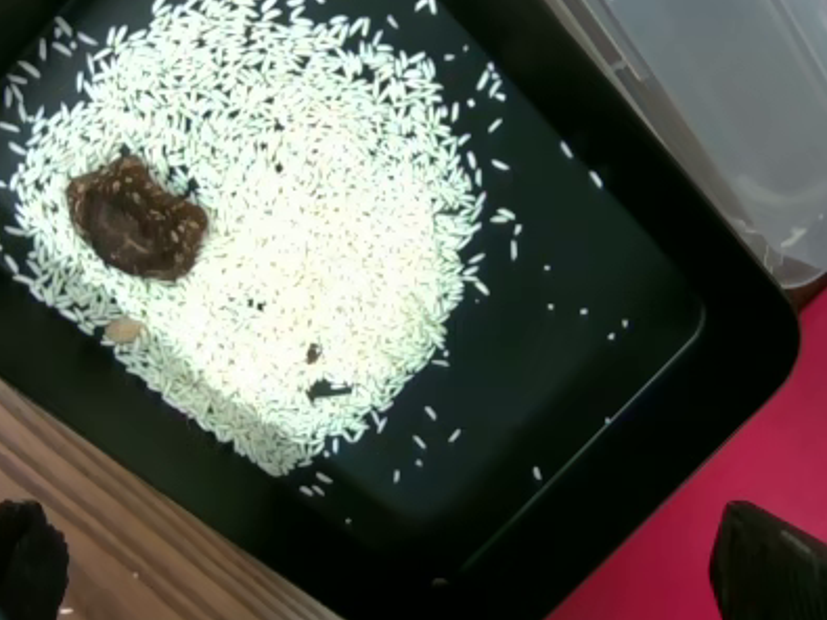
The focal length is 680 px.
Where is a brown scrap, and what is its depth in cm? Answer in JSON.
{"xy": [143, 225], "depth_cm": 20.9}
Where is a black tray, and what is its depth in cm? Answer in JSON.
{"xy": [463, 547], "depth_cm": 28.3}
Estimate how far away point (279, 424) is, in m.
0.254
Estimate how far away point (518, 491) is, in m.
0.279
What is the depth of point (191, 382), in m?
0.244
